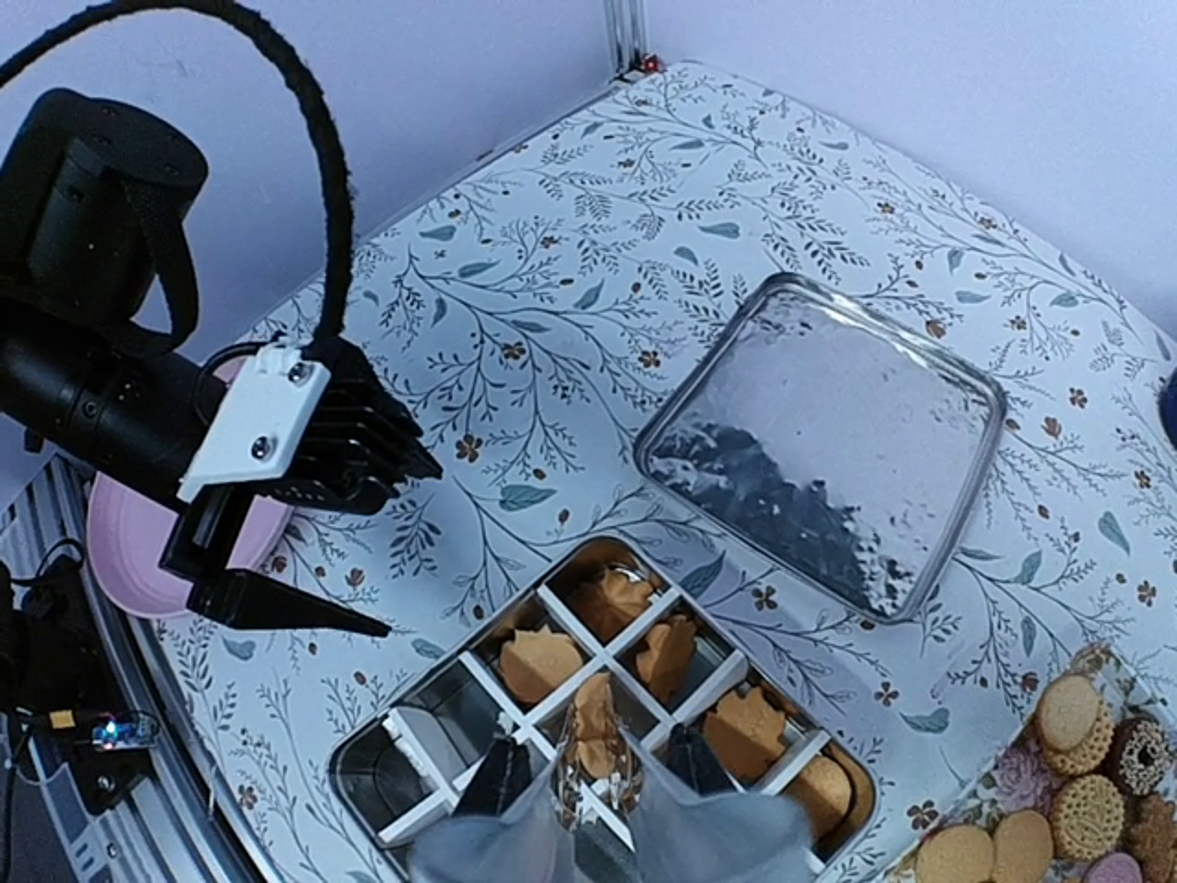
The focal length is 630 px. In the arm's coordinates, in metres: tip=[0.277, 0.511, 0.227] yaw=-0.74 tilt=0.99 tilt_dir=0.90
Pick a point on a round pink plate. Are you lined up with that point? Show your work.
Round pink plate: at (129, 528)
Going straight down, the gripper lands at: (648, 773)
Gap right in the picture: about -0.364 m
Gap up in the picture: about 0.138 m
Picture right, in the arm's axes = (cos(yaw), sin(yaw)) = (cos(-0.74), sin(-0.74)) = (0.738, -0.674)
Picture up, in the arm's axes = (-sin(yaw), cos(yaw)) = (0.674, 0.738)
Move = gap right * picture right + gap up * picture up = -0.364 * (0.738, -0.674) + 0.138 * (0.674, 0.738) = (-0.176, 0.347) m
Target = tip + move = (0.277, 0.511) + (-0.176, 0.347) = (0.101, 0.858) m
Distance to move = sqrt((-0.176)^2 + 0.347^2) = 0.389 m
Lined up (within 0.02 m)? 0.389 >= 0.02, so no
